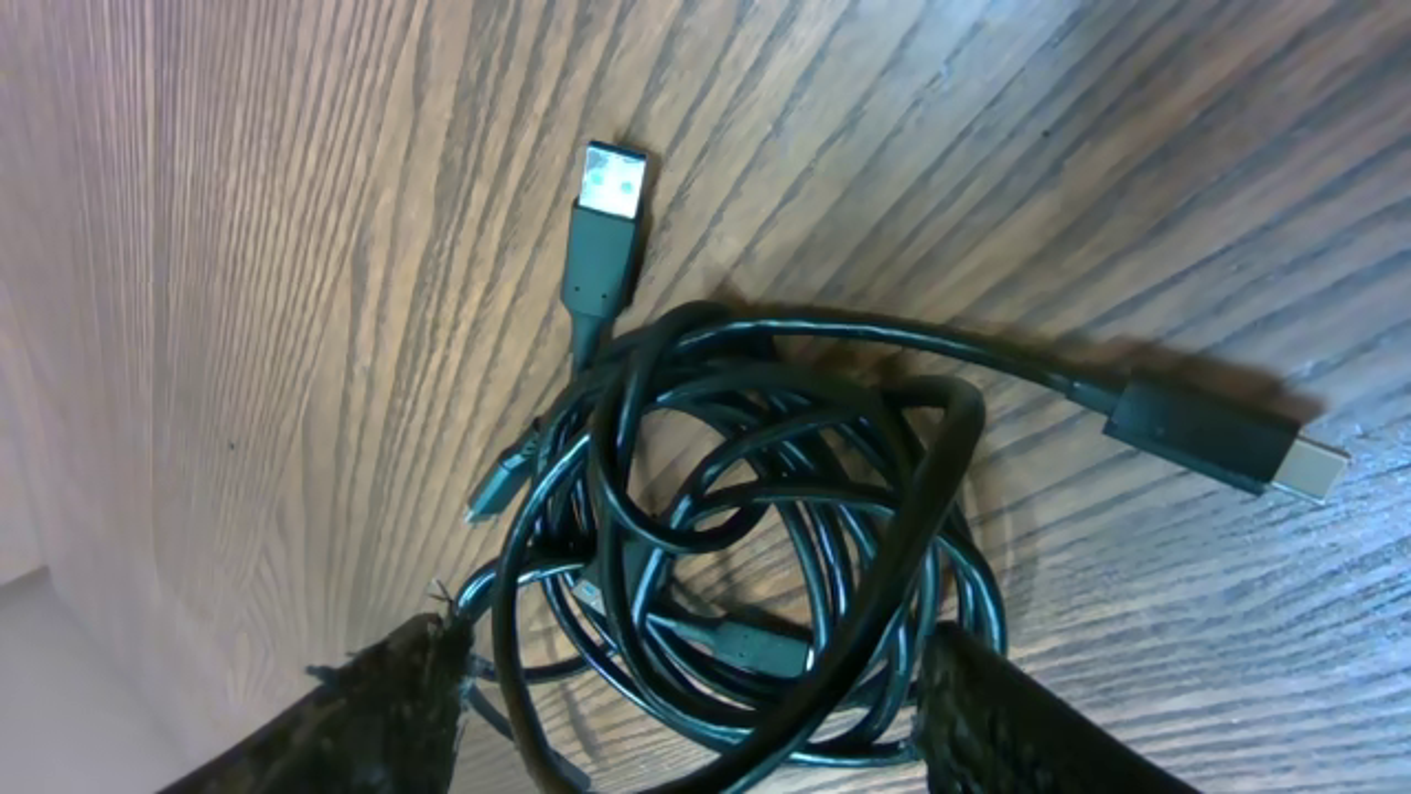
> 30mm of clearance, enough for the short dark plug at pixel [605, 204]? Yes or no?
yes
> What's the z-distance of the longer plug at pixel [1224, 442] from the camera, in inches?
approx. 4in
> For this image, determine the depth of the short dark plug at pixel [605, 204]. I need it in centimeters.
approx. 15cm
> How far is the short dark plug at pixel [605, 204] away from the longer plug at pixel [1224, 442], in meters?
approx. 0.11m
